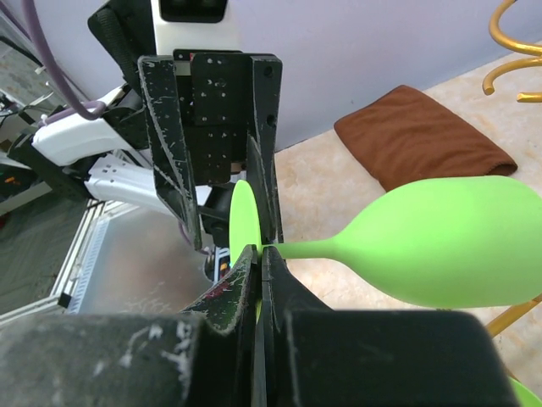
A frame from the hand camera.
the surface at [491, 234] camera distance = 6.4 in
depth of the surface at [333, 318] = 1.3 in
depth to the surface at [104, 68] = 24.7 in
